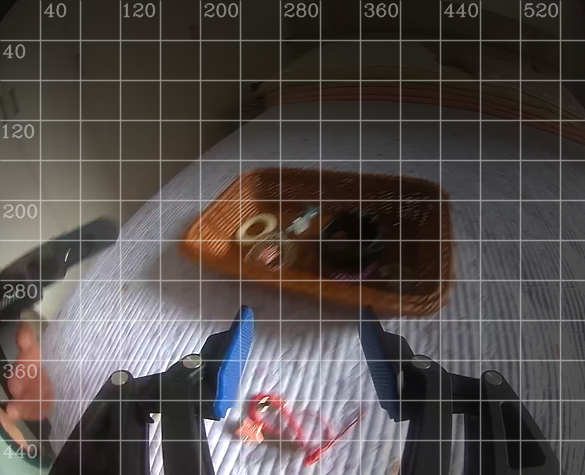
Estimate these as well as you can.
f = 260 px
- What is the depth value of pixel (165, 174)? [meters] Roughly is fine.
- 1.30 metres
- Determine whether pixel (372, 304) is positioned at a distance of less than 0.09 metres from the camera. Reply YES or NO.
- NO
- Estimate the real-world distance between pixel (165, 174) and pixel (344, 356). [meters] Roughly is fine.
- 1.41 metres
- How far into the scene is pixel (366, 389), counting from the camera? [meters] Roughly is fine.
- 0.18 metres
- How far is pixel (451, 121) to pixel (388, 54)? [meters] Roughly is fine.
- 0.46 metres
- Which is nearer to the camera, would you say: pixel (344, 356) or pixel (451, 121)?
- pixel (344, 356)
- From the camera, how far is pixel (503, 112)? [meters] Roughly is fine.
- 0.70 metres
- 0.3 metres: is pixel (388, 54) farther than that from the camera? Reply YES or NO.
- YES
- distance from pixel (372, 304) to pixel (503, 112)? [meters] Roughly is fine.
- 1.13 metres
